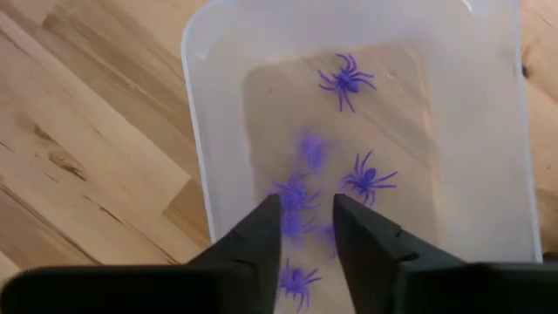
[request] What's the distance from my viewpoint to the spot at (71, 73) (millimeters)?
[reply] 188 millimeters
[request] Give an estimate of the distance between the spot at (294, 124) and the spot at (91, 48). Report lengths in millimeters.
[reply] 145 millimeters
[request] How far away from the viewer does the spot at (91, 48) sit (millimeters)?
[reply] 186 millimeters
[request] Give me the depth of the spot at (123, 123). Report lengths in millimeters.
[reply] 187 millimeters
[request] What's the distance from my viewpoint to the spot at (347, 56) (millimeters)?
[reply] 171 millimeters
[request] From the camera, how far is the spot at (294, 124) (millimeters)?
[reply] 176 millimeters
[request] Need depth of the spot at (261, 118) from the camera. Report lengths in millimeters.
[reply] 178 millimeters
